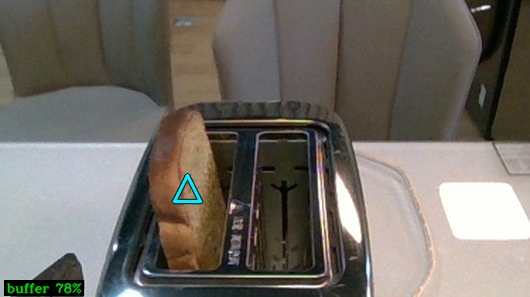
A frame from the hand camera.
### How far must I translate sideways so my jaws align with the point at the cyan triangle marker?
Left: 6 cm

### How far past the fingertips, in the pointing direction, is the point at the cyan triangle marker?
20 cm

